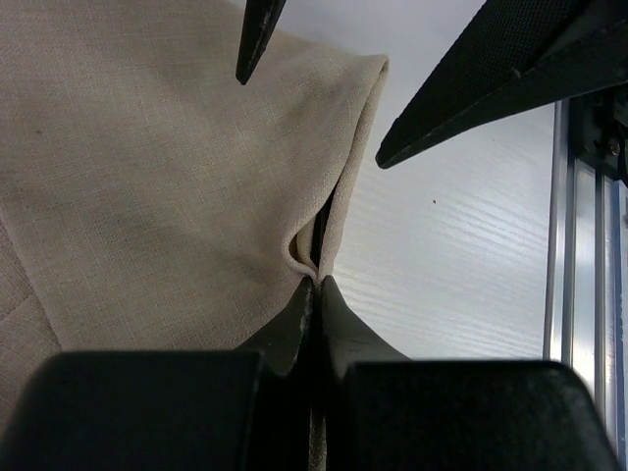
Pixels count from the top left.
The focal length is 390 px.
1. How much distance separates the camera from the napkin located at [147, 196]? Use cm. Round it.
14 centimetres.
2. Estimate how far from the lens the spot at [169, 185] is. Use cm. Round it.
15 centimetres.
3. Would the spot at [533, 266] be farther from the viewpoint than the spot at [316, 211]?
Yes.
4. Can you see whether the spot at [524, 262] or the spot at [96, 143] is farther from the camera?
The spot at [524, 262].
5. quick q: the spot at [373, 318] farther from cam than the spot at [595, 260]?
No.
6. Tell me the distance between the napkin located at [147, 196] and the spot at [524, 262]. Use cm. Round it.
21 centimetres.
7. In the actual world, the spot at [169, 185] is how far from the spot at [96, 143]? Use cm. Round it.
3 centimetres.
